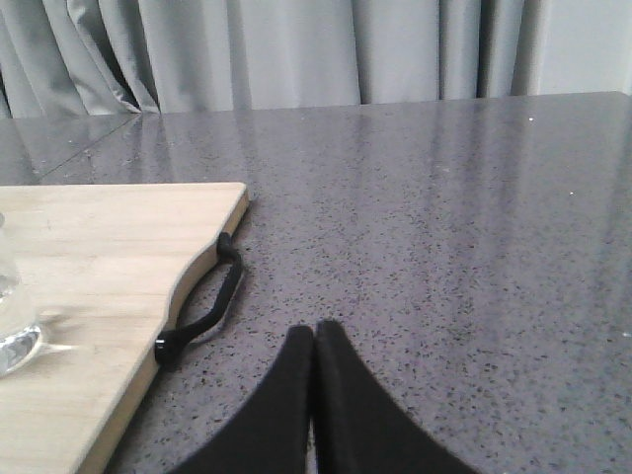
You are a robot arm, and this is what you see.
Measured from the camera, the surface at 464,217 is 0.349 m away.
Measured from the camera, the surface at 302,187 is 0.420 m away.
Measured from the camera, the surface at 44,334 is 0.226 m away.
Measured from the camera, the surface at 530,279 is 0.274 m away.
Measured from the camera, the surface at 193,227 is 0.317 m away.
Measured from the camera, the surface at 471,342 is 0.231 m away.
